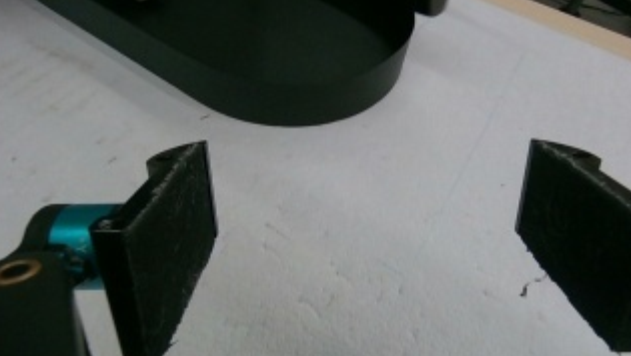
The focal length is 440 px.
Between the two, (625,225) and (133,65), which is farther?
(133,65)

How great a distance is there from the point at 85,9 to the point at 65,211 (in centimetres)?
21.7

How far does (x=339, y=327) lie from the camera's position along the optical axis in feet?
0.553

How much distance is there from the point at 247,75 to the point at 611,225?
21.6 cm

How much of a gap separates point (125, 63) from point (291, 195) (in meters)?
0.135

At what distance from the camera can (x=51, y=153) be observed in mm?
213

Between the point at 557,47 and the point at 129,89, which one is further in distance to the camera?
the point at 557,47

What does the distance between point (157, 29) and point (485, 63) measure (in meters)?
0.216

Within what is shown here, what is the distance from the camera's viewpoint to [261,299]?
0.174 meters

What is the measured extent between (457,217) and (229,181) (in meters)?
0.112

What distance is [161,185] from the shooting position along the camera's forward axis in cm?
8.7

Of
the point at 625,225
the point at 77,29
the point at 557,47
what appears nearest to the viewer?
the point at 625,225

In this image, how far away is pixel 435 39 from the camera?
306 mm

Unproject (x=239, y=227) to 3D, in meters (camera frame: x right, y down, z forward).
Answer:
(-0.034, 0.022, 0.194)

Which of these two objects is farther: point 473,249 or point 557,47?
point 557,47

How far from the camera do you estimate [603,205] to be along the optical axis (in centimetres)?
8.1

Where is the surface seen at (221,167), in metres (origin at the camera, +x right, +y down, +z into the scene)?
(-0.046, -0.005, 0.216)

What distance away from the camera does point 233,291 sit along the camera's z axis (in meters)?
0.175

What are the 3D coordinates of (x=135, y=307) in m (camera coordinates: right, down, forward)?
(-0.031, 0.022, 0.074)

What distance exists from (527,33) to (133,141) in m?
0.284

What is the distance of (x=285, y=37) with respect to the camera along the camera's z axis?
28.7 cm

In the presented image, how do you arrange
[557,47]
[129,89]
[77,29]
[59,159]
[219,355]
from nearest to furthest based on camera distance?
[219,355] < [59,159] < [129,89] < [77,29] < [557,47]

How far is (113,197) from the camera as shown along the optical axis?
200 mm
